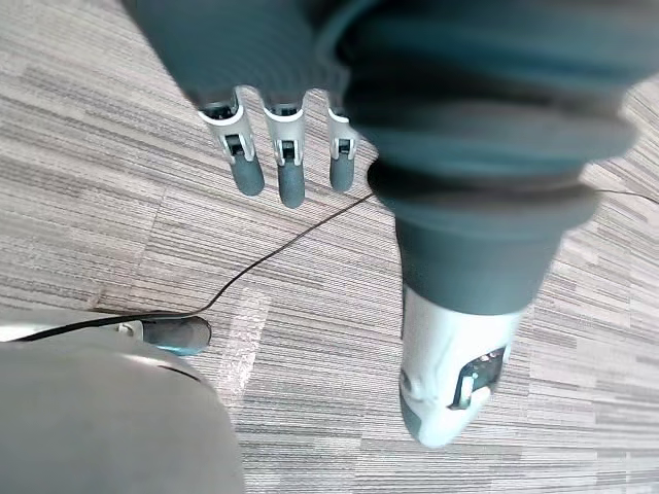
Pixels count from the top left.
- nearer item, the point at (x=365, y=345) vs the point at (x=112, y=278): point at (x=112, y=278)
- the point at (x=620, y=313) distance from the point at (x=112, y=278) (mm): 1424
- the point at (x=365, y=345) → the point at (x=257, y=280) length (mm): 267
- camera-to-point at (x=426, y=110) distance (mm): 52
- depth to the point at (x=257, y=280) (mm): 601
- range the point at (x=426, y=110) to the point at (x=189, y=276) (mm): 591
